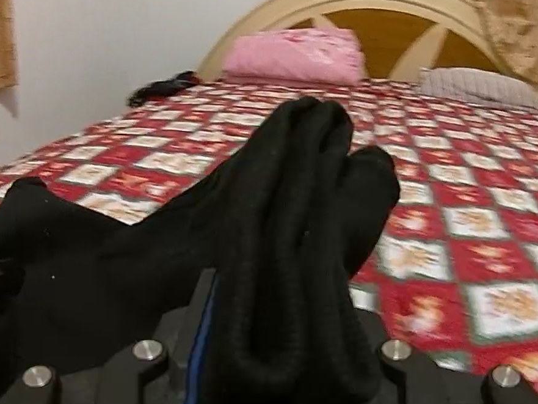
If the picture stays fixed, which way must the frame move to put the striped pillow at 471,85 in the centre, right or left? Right
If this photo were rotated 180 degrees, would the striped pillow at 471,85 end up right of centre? No
